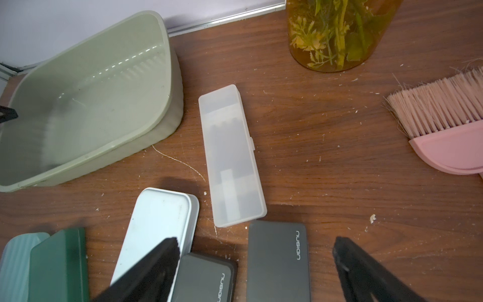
What is the fingertip distance to the pink brush? Tell me briefly. 10.7 inches, roughly.
By how much should the gripper move forward to bring its tips level with the translucent white case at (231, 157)? Tell me briefly. Close to 6.1 inches.
side-to-side offset of the translucent white case from fingertips
Tell me briefly. 1.0 inches to the left, approximately.
